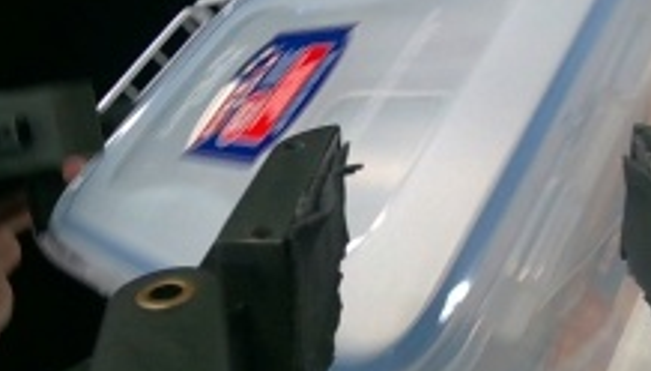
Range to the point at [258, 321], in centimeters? 7.9 cm
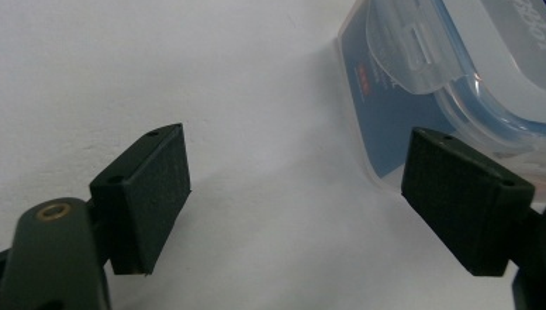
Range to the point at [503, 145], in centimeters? 10.2 cm
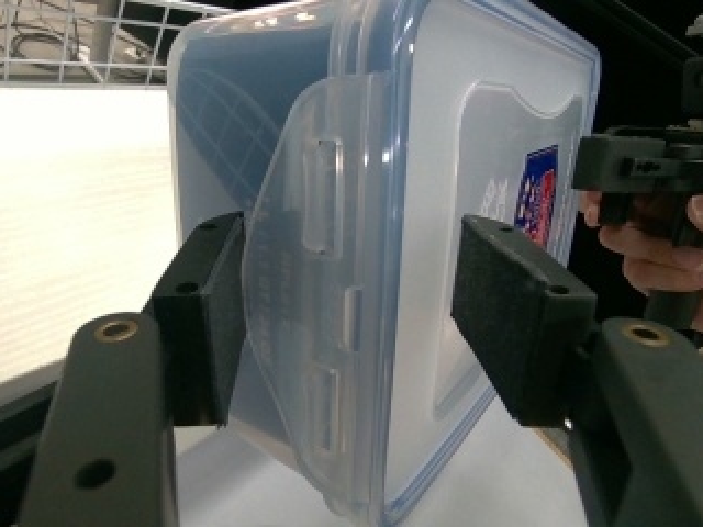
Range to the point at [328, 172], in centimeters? 10.7 cm
